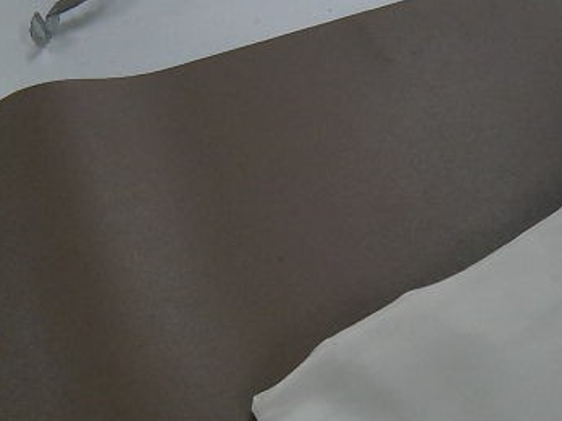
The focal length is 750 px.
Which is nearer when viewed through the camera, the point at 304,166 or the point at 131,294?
the point at 131,294

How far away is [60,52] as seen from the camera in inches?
20.44

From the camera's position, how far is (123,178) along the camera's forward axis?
1.056 ft

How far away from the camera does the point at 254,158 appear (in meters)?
0.323

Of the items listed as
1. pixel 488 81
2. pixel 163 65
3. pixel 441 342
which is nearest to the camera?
pixel 441 342

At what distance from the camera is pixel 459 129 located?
326 mm

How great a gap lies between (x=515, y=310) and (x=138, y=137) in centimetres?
17.5

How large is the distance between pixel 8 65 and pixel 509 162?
350mm

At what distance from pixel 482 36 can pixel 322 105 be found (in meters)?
0.086

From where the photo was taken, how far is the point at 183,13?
53.4cm

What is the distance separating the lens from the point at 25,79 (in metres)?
0.507

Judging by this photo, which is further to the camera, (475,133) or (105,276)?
(475,133)

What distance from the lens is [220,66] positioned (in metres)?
0.355

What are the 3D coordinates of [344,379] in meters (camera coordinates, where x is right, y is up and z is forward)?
(0.023, -0.060, 0.264)

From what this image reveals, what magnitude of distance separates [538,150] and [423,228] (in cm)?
6.4

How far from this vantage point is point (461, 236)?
0.970 feet

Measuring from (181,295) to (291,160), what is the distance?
77 mm

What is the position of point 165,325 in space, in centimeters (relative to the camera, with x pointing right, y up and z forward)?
(-4.3, -4.3, 28.2)

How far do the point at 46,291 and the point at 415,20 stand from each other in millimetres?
210

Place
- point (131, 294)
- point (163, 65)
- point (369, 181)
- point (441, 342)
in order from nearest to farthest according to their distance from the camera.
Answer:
point (441, 342) < point (131, 294) < point (369, 181) < point (163, 65)

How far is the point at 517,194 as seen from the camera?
30.5cm

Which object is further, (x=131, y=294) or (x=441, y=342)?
(x=131, y=294)

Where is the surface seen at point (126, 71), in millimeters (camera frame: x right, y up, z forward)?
(-101, 91, 506)
